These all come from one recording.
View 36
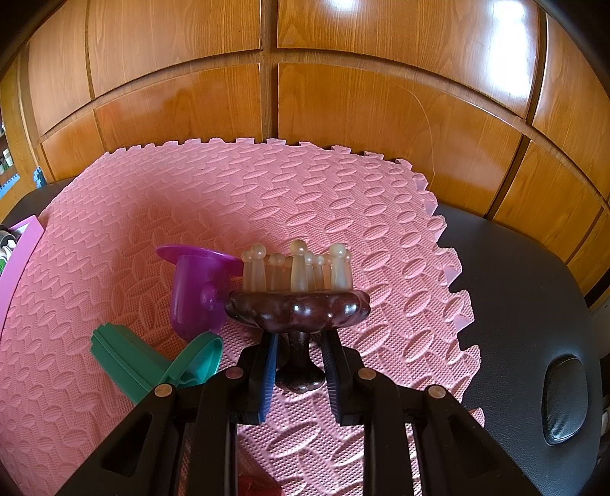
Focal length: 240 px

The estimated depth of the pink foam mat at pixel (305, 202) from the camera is 206 millimeters.
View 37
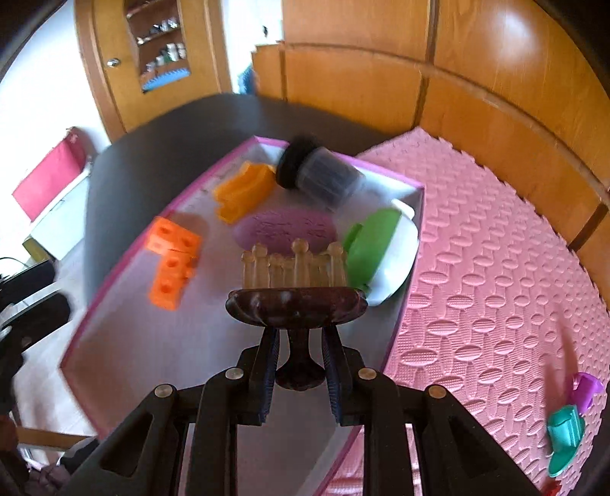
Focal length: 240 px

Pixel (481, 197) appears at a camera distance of 230 millimeters.
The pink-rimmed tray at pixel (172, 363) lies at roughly 131 millimeters from the camera.
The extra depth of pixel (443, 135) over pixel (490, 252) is 127 millimeters.
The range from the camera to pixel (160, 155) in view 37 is 374 millimeters.
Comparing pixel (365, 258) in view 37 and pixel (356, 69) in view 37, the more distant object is pixel (356, 69) in view 37.
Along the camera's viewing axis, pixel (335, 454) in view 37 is 86 millimeters out.
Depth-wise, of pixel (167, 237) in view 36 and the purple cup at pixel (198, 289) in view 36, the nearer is the purple cup at pixel (198, 289) in view 36.
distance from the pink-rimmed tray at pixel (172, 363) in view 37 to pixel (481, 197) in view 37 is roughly 372 millimeters
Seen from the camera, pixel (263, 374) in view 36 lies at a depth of 74 millimeters.
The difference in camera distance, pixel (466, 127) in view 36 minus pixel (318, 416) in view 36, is 120 millimeters.
